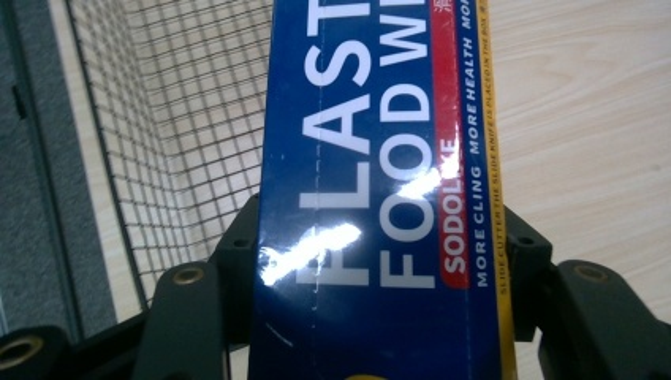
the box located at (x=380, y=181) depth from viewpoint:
0.070 metres
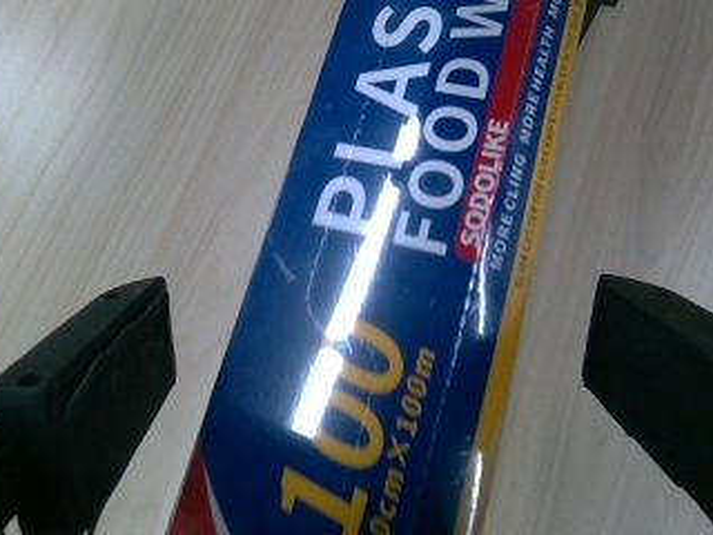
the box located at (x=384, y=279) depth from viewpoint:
0.086 metres
